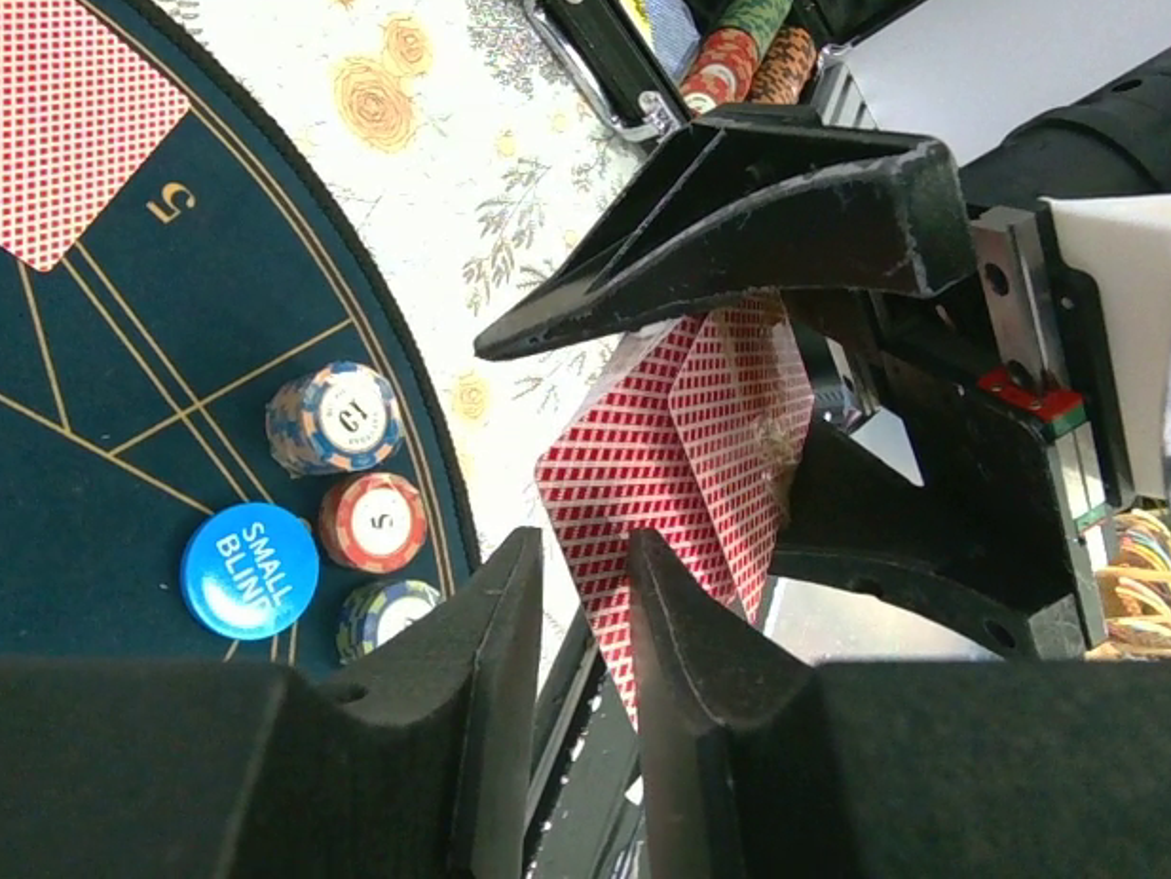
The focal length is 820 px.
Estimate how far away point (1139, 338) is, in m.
0.128
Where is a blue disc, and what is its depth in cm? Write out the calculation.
Pixel: (251, 561)
Endpoints: (183, 571), (317, 571)
Apparent span = 317 - 183 = 134 px
True span ≈ 4.8 cm
Depth = focal length * true span / apparent span = 820 * 4.8 / 134 = 29.4 cm
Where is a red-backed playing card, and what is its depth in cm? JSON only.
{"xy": [18, 118], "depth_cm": 26.4}
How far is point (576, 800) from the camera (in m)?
0.412
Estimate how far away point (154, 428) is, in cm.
28.5
